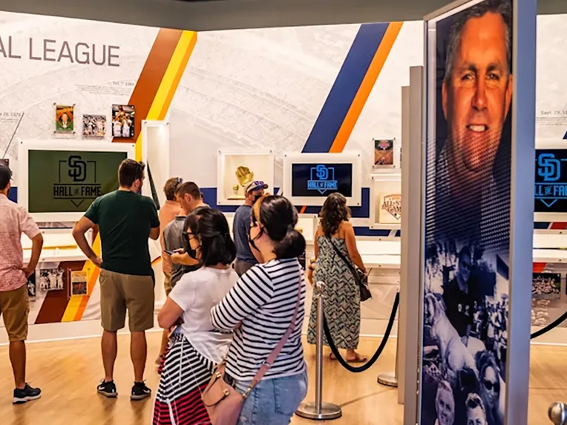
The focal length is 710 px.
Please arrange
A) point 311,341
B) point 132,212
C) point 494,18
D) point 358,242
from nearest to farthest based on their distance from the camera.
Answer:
point 494,18
point 132,212
point 311,341
point 358,242

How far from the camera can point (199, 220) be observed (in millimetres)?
3052

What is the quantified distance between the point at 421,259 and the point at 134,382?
2927 millimetres

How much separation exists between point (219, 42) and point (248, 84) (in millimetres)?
561

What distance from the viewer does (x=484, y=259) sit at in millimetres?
2395

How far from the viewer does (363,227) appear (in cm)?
744

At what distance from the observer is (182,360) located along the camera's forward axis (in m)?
3.02

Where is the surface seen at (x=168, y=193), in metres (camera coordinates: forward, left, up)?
(5.92, 0.94, 0.16)

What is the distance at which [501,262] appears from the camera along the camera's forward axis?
7.46 feet

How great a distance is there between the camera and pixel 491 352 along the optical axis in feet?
7.73

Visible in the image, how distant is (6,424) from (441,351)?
3.03 m

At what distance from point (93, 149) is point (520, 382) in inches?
230

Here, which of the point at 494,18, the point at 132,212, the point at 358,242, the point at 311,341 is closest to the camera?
the point at 494,18

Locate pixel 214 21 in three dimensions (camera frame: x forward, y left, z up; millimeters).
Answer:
(7998, 774, 2139)

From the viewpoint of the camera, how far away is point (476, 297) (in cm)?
248

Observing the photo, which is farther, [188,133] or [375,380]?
[188,133]

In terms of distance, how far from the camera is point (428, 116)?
2.83 meters

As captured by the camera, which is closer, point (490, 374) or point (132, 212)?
point (490, 374)

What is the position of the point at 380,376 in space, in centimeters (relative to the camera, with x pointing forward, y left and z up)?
(566, -77, -131)

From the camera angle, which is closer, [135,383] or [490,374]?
[490,374]

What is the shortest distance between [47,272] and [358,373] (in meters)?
3.29

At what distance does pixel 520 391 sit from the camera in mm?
2209

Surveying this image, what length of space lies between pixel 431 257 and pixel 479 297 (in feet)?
1.39
